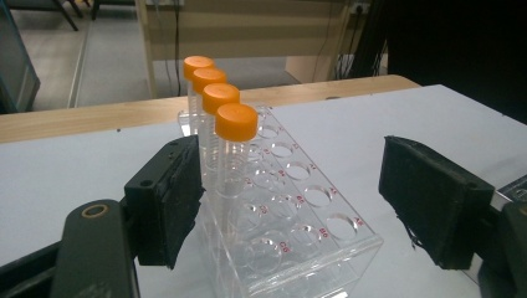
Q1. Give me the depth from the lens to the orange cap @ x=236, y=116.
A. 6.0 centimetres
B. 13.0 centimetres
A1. B.

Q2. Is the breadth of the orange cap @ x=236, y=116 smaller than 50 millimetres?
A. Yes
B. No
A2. A.

